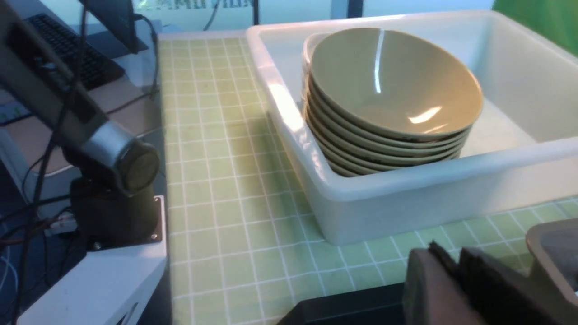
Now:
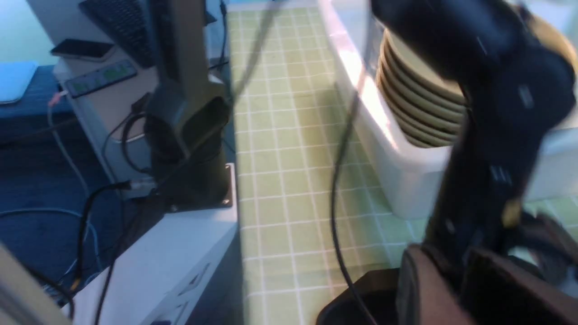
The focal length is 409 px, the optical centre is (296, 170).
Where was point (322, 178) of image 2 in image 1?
[255, 208]
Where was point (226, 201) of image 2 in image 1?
[154, 236]
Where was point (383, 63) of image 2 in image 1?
[308, 97]
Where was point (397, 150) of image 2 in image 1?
[324, 180]
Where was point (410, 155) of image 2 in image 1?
[336, 184]
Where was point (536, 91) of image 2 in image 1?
moved
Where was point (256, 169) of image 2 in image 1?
[187, 201]
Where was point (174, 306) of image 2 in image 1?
out of view
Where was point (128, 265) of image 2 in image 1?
[46, 311]
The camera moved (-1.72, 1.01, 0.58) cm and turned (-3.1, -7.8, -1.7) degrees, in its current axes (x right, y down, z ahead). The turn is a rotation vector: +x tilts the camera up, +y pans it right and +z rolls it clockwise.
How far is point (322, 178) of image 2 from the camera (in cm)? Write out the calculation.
In image 1: (255, 208)
Lens distortion: small
Corrected for the turn = (255, 208) rotated by (3.1, 7.8, 1.7) degrees = (310, 185)
Disparity in x = 310 - 322 = -12 px
Pixels from centre = 310 - 296 = 14 px
Depth = (focal length * move right - pixels from centre * move ahead) / disparity = (409 * (-1.72) - 14 * 0.58) / (-12) = (-703.48 - 8.12) / (-12) = -711.6 / (-12) = 59.3 cm
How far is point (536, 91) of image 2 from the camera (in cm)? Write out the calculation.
In image 1: it moved, so can't triangulate
Estimated depth ~ 25.8 cm
